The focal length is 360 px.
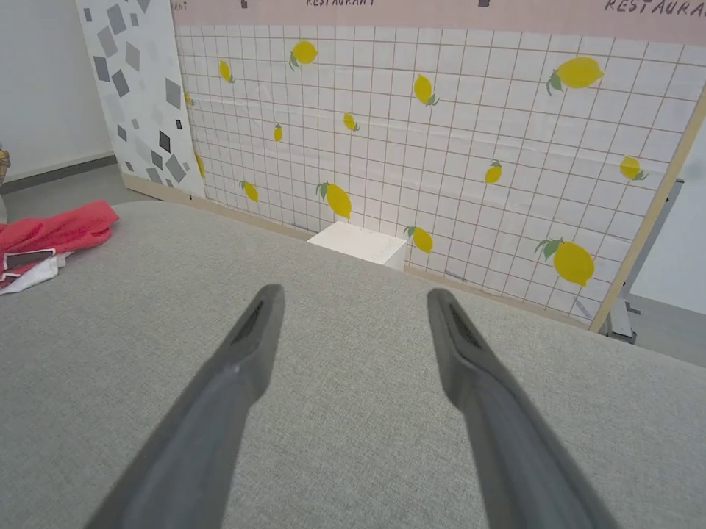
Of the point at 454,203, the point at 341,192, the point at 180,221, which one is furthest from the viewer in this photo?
the point at 341,192

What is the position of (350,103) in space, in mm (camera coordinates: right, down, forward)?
(-5, -396, 883)

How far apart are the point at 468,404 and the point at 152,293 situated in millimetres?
364

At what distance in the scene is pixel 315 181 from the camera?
1.047 m

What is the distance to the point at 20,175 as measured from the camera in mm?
1557

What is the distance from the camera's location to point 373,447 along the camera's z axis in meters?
0.233

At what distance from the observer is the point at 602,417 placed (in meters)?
0.265

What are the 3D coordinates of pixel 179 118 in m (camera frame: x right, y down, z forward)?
(-0.592, -0.499, 1.207)

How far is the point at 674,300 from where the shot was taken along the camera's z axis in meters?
0.887

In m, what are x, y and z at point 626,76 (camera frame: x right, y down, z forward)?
(0.468, -0.322, 0.614)

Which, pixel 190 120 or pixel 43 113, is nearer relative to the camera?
pixel 190 120

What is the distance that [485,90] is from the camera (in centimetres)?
73.0

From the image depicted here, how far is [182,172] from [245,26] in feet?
2.018

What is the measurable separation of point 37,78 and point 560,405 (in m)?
2.185

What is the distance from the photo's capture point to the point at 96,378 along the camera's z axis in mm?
269

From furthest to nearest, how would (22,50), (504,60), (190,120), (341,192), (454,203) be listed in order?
(22,50)
(190,120)
(341,192)
(454,203)
(504,60)

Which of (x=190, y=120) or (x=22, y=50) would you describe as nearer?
(x=190, y=120)

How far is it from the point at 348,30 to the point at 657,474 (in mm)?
903

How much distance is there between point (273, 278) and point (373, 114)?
0.618m

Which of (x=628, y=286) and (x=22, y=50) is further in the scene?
(x=22, y=50)

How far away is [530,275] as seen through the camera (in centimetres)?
85.4

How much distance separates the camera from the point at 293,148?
1030 millimetres

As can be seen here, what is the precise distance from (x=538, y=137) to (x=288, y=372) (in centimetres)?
69.3
